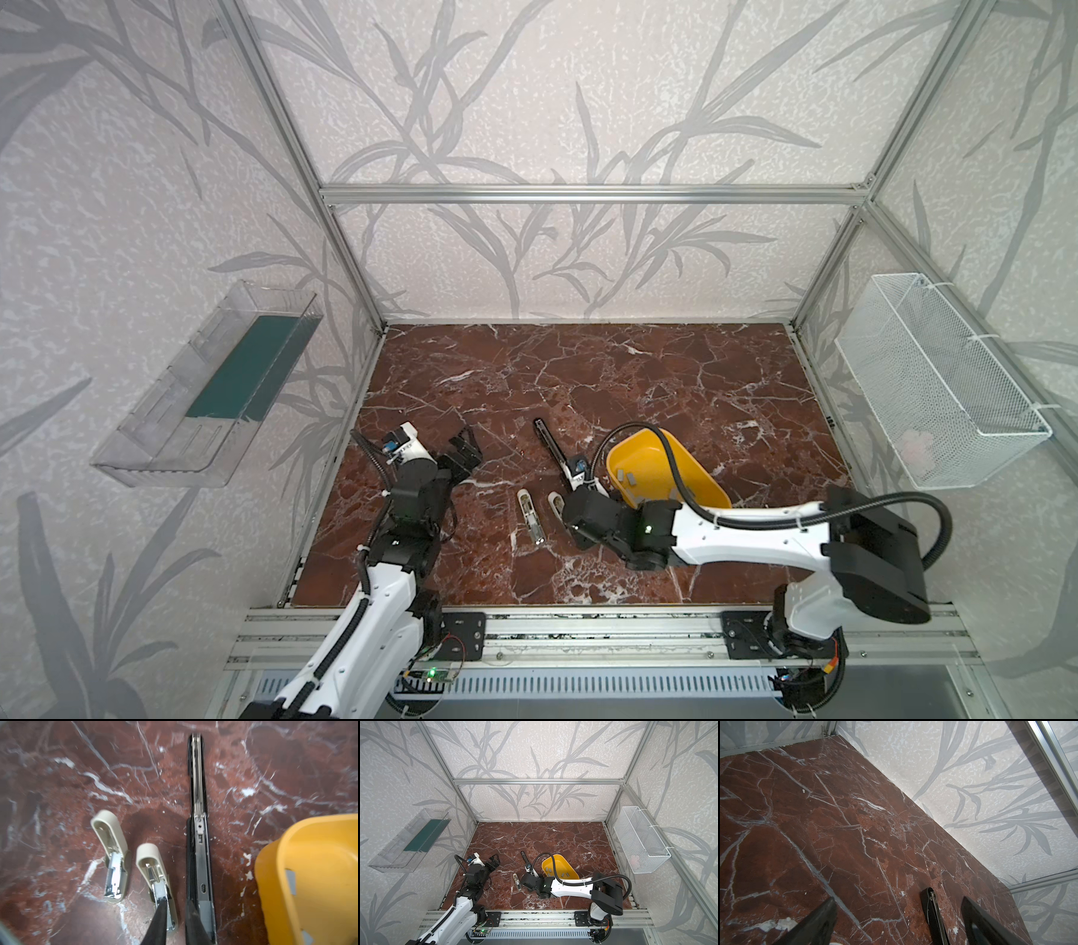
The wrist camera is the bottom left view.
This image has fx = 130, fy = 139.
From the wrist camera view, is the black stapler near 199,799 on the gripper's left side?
no
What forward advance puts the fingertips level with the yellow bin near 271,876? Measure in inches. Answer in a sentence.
Ignoring sideways offset, the yellow bin near 271,876 is ahead of the fingertips along the gripper's pointing direction by 1.2 in.
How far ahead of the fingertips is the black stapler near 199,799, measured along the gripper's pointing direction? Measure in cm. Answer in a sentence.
Ignoring sideways offset, the black stapler near 199,799 is ahead of the fingertips along the gripper's pointing direction by 12.0 cm.
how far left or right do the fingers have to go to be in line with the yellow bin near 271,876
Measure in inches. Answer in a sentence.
Taken left-right from the claw, the yellow bin near 271,876 is located 3.9 in to the right.
